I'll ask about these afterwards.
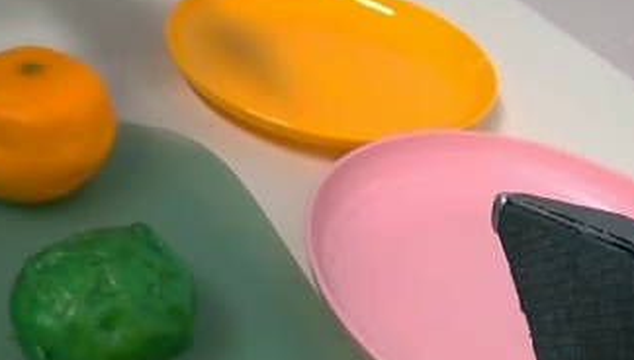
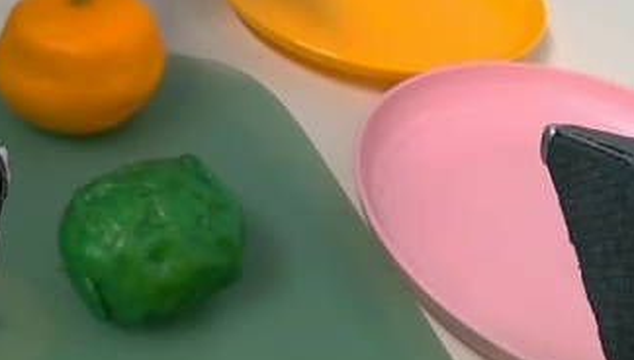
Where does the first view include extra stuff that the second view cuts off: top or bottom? top
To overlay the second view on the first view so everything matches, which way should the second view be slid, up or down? down
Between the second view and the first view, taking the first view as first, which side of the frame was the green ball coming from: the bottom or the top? the bottom
